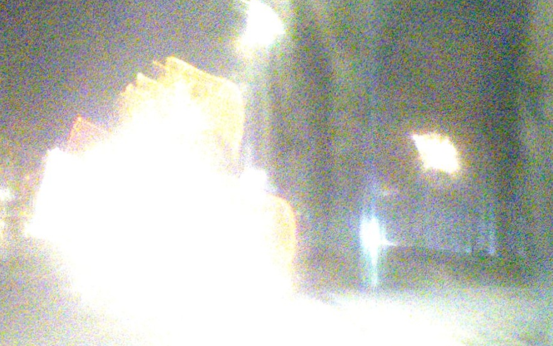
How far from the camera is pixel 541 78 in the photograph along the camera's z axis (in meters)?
15.2

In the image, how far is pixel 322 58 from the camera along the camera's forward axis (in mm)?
49660

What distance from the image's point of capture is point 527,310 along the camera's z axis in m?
15.3

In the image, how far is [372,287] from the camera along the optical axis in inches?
1390

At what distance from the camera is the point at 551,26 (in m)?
15.2

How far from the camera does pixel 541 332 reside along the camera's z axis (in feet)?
50.1

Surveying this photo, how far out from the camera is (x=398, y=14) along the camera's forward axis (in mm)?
40073

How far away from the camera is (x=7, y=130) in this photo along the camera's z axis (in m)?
56.1
